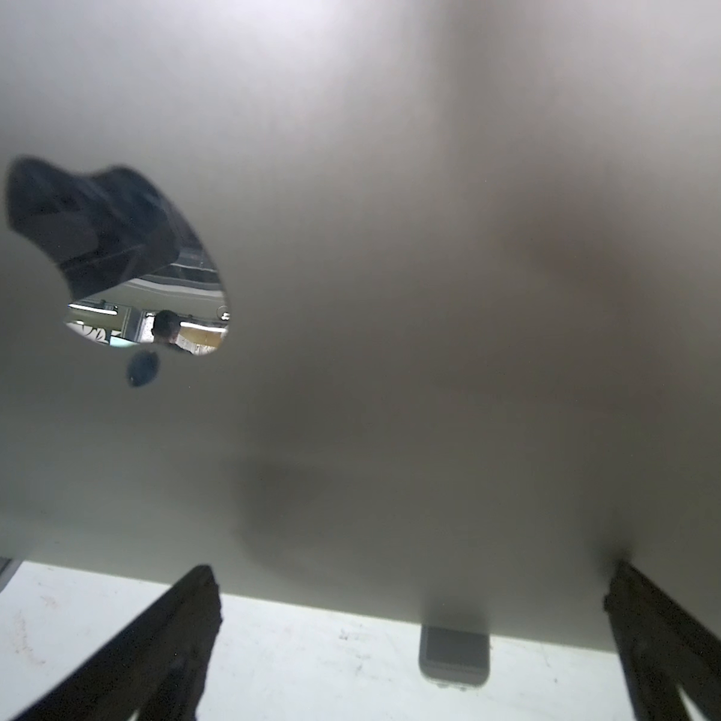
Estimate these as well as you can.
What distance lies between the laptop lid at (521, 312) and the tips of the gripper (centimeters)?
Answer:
7 cm
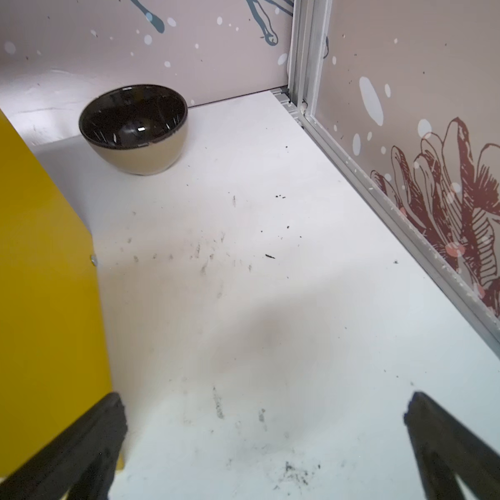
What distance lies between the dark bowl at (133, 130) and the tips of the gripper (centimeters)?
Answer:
35 cm
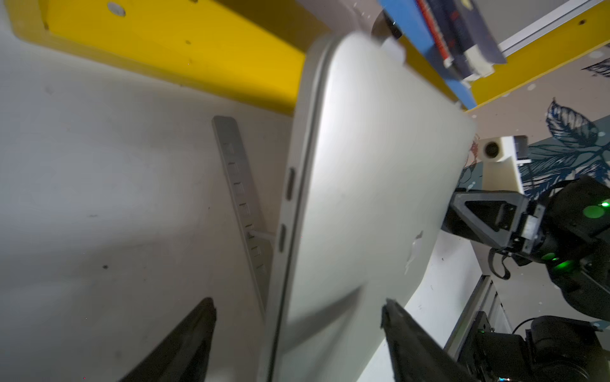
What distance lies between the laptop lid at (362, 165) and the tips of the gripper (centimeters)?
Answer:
7 cm
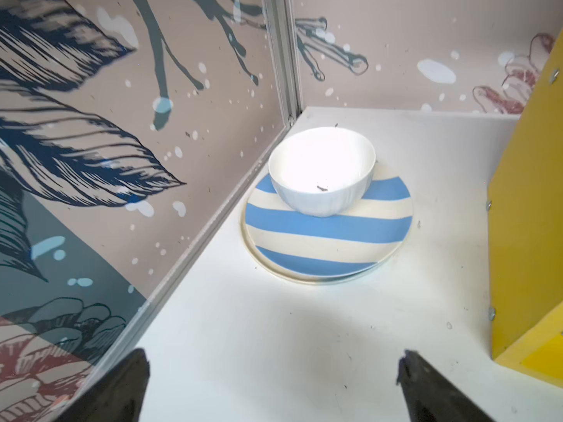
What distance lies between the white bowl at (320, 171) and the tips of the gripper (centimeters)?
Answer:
28 cm
